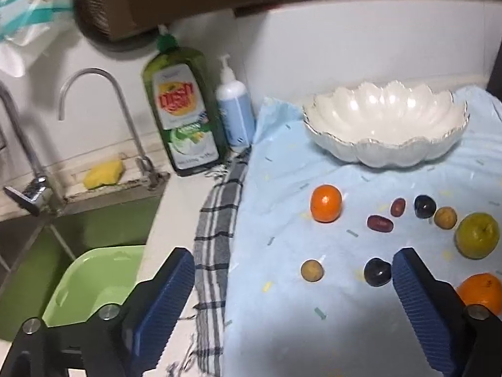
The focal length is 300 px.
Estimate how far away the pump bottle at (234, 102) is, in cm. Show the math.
Actual size ≈ 17.7 cm
Endpoints: (222, 56), (246, 148)
Size in pixels = √((246 - 222)² + (148 - 56)²) = 95 px
Distance from the camera = focal length × actual size / size in pixels = 300 × 17.7 / 95 = 55.9 cm
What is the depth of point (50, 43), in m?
0.45
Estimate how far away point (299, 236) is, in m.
0.35
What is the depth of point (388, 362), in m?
0.20
